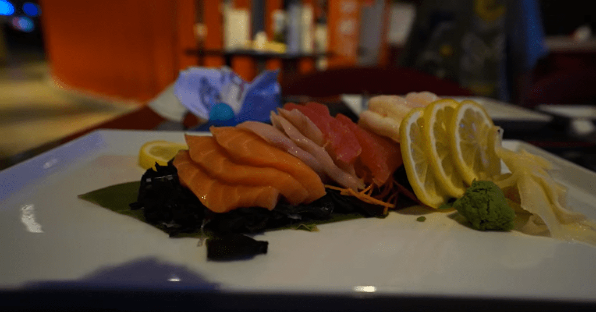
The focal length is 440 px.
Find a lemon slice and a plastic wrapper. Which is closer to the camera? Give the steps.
Lemon slice: at (418, 160), depth ≈ 24.6 cm
Plastic wrapper: at (227, 95), depth ≈ 40.2 cm
Depths: 24.6 < 40.2
Answer: lemon slice
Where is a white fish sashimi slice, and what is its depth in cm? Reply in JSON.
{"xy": [318, 154], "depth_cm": 24.6}
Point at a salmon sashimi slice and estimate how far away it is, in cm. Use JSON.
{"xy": [241, 172], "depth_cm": 22.6}
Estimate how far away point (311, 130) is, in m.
0.250
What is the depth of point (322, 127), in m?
0.255
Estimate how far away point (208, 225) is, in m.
0.213
